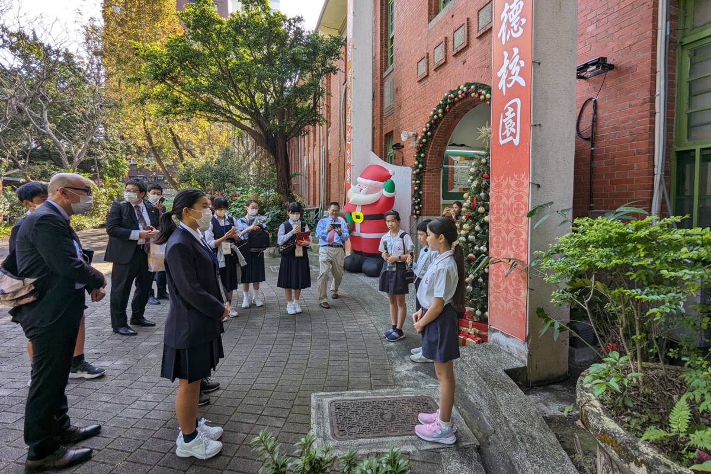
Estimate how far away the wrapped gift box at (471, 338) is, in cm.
481.6
